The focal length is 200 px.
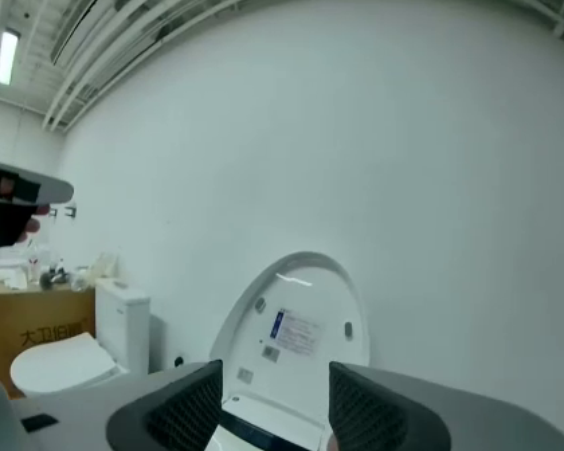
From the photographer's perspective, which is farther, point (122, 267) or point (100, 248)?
point (100, 248)

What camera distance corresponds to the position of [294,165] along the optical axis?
28.13 inches

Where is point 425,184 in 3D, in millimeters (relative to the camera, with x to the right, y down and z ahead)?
(426, -137, 552)

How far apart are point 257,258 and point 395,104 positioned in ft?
2.392

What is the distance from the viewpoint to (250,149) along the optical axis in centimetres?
80.3

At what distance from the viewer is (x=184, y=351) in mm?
742

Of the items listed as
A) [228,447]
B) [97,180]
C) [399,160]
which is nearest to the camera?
[228,447]

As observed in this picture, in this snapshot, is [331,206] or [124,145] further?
[124,145]

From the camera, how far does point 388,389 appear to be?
5.3 cm

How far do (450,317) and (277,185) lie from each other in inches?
27.02

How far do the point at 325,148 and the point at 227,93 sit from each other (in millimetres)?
624

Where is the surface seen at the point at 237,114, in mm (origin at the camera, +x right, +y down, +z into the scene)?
(-195, -503, 877)

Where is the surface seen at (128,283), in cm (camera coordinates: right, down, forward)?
(-89.9, 30.7, 97.3)

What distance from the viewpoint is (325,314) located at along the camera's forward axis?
510mm

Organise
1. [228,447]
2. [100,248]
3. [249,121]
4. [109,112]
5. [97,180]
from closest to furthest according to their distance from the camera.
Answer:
[228,447] → [249,121] → [100,248] → [97,180] → [109,112]

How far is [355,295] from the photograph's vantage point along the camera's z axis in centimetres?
49.4

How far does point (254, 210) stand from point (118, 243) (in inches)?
38.78

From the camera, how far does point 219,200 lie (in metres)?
0.807

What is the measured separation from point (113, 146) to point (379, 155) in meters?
1.859

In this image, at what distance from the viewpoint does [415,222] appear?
1.769ft

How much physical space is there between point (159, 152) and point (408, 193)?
3.979ft

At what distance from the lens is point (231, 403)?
0.454 m
